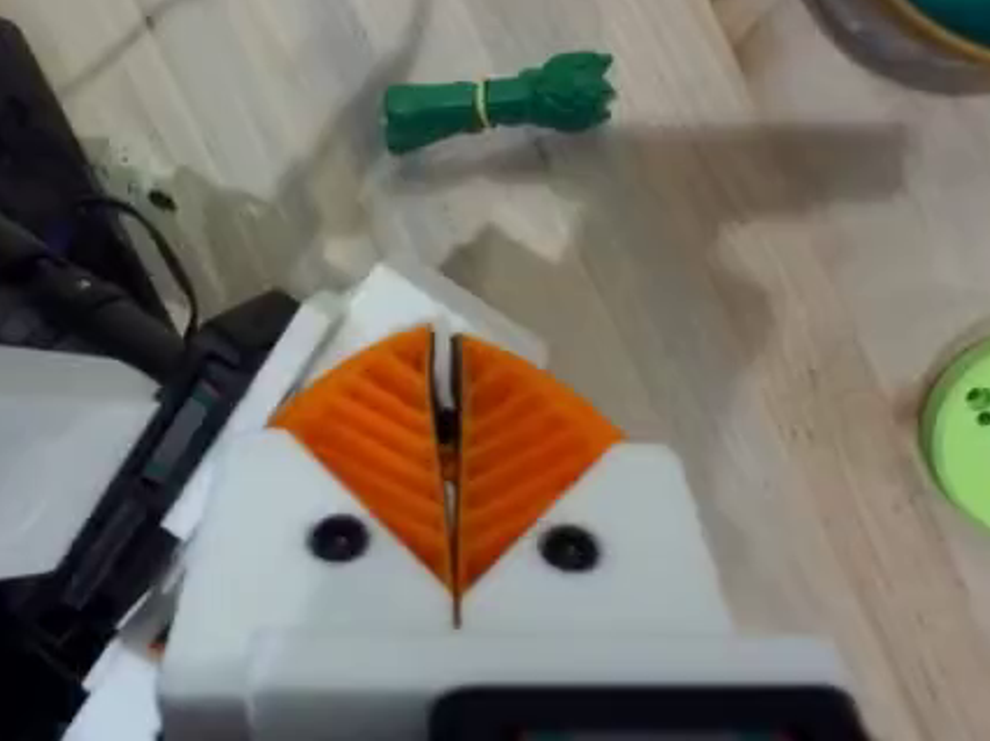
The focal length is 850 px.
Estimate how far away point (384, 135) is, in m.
0.39
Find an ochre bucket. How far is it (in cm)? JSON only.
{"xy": [949, 10], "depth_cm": 27.2}
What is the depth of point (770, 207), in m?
0.36
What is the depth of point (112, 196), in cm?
41.7
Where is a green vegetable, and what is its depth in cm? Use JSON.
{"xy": [493, 103], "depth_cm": 35.1}
